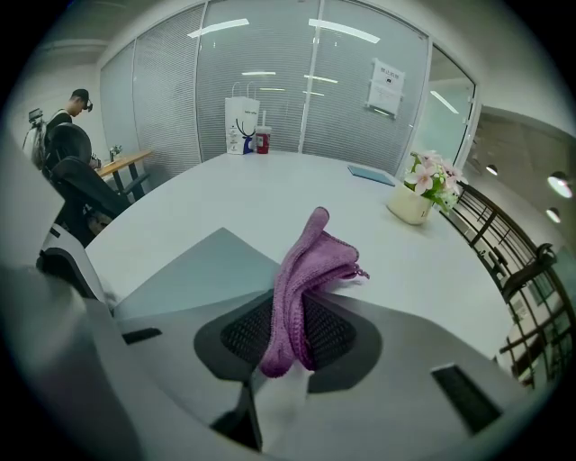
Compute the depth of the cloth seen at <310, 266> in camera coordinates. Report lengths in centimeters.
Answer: Maybe 10.2 cm.
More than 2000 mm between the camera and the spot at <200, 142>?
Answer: no
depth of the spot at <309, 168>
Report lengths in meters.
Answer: That's 0.526 m.
